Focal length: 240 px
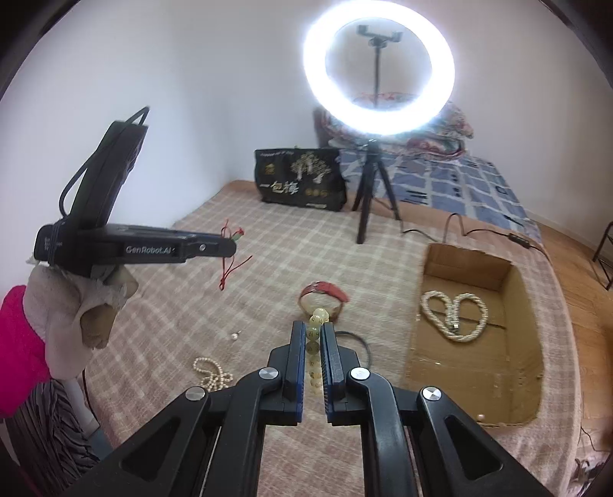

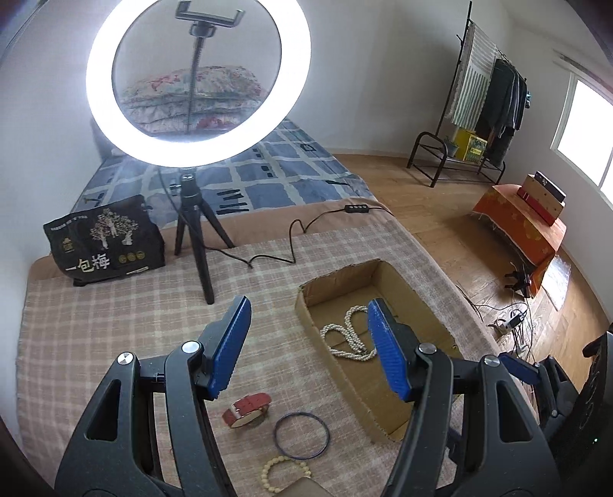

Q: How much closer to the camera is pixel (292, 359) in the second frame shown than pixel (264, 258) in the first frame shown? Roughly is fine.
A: 12cm
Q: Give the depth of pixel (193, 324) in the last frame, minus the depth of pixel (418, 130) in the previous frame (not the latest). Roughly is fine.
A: -56cm
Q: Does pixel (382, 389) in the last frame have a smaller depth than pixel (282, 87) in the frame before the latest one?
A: Yes
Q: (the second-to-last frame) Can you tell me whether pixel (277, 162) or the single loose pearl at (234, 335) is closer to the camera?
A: The single loose pearl at (234, 335)
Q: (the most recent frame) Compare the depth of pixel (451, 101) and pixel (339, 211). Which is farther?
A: Pixel (451, 101)
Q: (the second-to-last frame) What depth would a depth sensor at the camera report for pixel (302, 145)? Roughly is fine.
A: 105cm
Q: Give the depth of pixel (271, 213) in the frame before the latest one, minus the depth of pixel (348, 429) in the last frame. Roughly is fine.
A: 33cm
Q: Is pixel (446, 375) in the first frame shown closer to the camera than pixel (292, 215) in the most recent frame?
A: Yes
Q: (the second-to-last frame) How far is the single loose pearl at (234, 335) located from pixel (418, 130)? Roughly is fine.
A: 112cm
